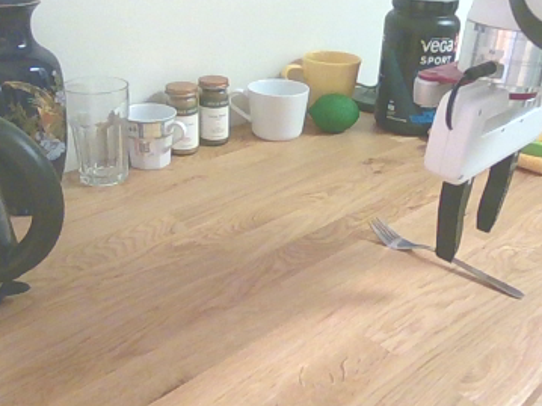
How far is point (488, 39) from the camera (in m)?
0.503
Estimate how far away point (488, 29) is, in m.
0.501
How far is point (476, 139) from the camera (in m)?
0.498
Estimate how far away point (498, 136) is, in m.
0.535
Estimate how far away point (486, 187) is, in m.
0.630
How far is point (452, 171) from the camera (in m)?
0.496
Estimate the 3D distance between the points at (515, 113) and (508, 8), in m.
0.109
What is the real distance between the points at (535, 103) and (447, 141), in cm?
15.5
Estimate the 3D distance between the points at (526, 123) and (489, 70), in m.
0.106
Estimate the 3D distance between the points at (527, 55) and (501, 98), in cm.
4.1
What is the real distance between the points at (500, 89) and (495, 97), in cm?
1.0
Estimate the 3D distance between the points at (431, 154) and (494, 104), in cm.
6.8
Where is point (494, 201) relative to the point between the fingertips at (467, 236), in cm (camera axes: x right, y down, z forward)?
3.3, -3.6, 1.2
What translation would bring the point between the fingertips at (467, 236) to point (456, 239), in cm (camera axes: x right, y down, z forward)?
-2.6, -0.2, -4.9
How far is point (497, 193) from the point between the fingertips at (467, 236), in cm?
5.6
